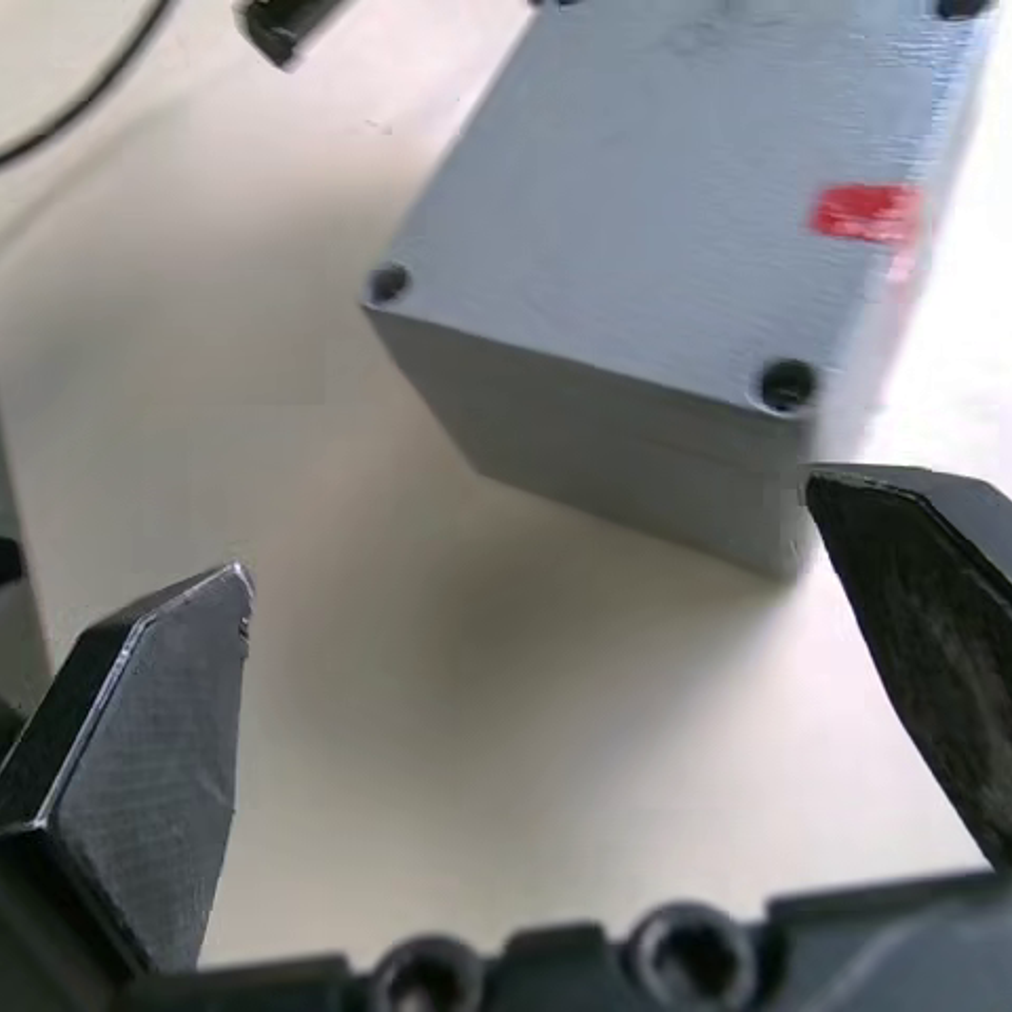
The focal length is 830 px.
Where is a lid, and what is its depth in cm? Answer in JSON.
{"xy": [694, 201], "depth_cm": 11.8}
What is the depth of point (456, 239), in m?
0.130
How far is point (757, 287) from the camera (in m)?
0.109
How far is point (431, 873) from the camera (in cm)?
14.1
